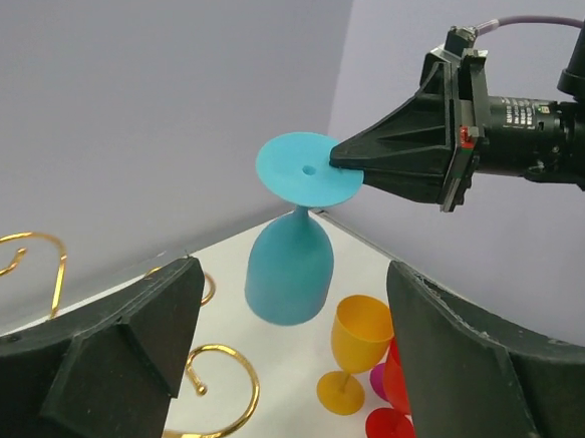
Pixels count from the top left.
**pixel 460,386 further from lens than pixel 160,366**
No

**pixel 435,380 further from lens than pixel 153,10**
No

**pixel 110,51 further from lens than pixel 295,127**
No

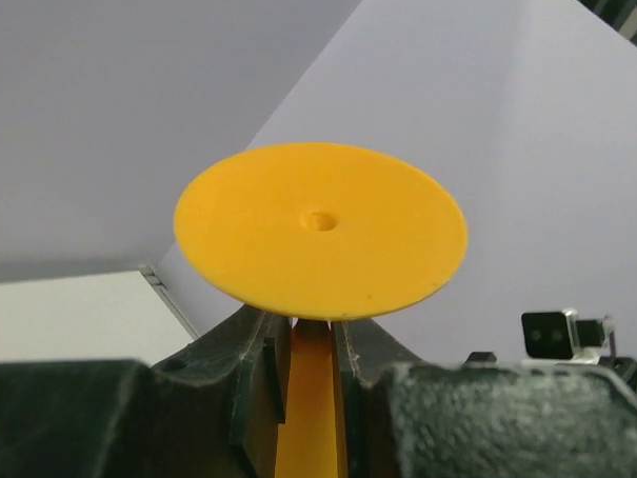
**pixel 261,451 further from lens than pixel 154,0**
No

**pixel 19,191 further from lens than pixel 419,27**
No

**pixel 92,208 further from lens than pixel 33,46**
Yes

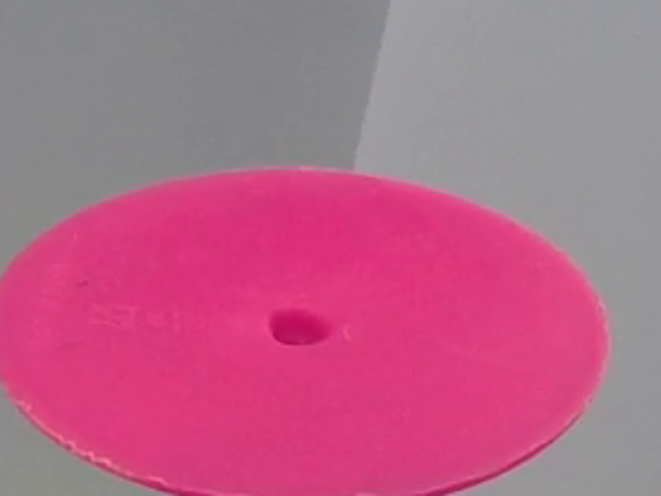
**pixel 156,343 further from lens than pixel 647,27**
No

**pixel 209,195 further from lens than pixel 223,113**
No

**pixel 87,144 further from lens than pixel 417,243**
Yes

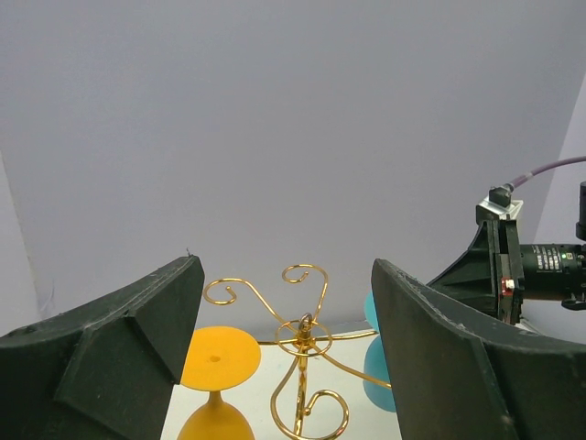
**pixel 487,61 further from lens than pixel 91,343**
Yes

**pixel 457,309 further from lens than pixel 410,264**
No

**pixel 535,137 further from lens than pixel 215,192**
Yes

